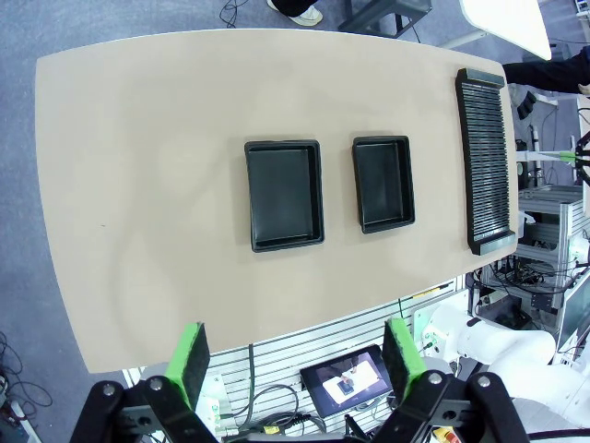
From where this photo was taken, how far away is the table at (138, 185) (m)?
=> 0.515
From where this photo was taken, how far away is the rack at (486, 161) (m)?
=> 0.770
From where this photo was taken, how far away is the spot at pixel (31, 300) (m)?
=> 1.174
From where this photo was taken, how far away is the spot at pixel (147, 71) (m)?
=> 0.491
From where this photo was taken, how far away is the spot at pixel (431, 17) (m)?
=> 1.772
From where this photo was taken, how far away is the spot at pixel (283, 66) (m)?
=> 0.575
